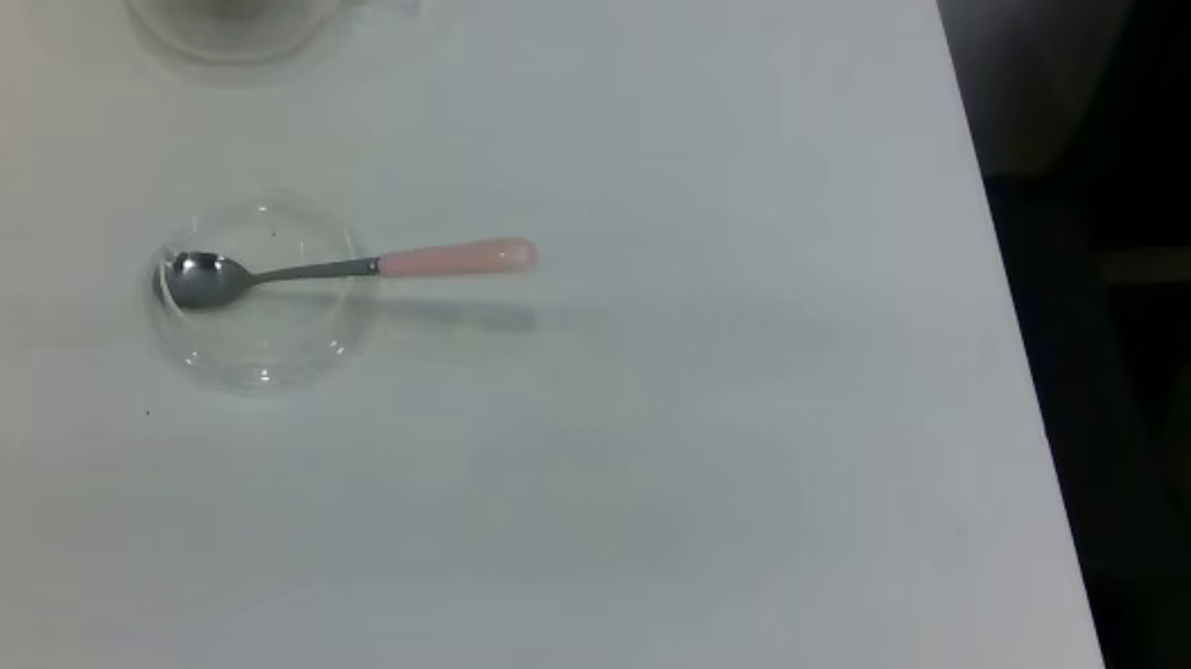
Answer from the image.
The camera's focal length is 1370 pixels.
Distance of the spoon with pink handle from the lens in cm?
Approx. 52.2 centimetres.

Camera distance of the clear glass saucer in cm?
Approx. 52.3 centimetres.

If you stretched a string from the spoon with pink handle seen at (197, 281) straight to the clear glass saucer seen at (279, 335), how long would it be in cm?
Approx. 3.7 centimetres.

